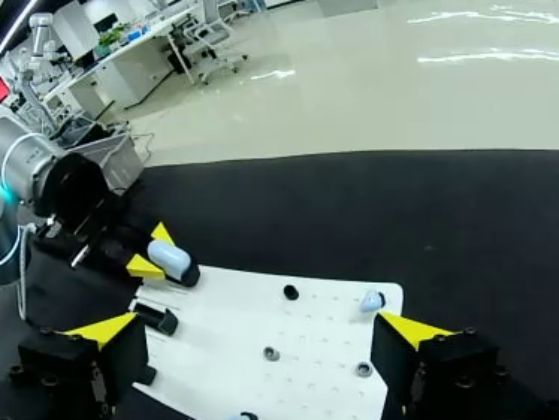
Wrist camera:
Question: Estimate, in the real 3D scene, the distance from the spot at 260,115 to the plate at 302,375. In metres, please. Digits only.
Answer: 2.11

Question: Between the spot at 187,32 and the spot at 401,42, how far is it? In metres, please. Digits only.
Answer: 2.20

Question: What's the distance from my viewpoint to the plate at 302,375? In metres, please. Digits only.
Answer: 0.23

